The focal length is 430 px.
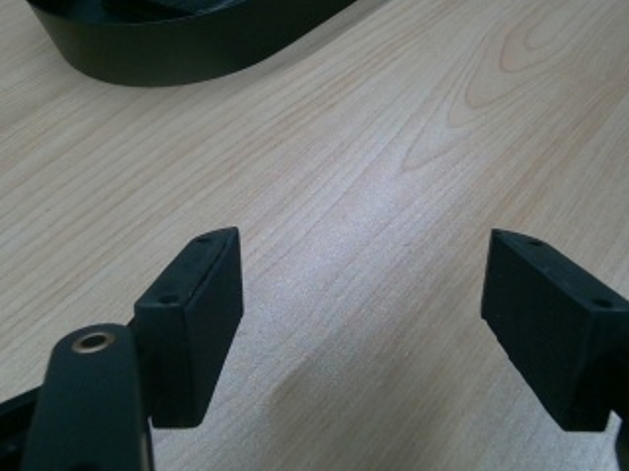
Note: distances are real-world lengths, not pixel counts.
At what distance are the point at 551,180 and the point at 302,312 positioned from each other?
0.336ft

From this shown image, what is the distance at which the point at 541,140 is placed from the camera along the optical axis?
165 millimetres

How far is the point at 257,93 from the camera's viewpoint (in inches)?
7.66

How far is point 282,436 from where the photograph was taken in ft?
0.376

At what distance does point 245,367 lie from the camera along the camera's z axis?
0.413 ft

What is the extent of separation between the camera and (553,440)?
0.108m

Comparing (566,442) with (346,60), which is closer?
(566,442)

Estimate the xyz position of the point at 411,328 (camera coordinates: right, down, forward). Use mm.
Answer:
(29, 28, 128)

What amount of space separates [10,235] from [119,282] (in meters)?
0.052

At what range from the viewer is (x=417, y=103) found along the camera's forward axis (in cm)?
18.2

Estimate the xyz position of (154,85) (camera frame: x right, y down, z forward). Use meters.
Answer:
(-0.075, -0.070, 0.202)

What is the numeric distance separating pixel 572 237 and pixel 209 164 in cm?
13.5

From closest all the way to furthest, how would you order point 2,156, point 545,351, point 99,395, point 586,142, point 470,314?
1. point 99,395
2. point 545,351
3. point 470,314
4. point 586,142
5. point 2,156

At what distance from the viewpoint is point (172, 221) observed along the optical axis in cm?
15.8

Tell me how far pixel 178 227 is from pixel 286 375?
68mm

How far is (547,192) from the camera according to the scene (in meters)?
0.151

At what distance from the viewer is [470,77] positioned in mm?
189

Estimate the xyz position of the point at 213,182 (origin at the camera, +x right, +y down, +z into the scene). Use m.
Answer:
(-0.039, -0.021, 0.167)

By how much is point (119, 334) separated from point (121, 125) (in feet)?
0.487

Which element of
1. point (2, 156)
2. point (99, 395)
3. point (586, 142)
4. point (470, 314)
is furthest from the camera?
point (2, 156)

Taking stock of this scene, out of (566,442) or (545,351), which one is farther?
(566,442)

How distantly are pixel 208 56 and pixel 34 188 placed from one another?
9.1 cm

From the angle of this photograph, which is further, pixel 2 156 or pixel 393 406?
pixel 2 156
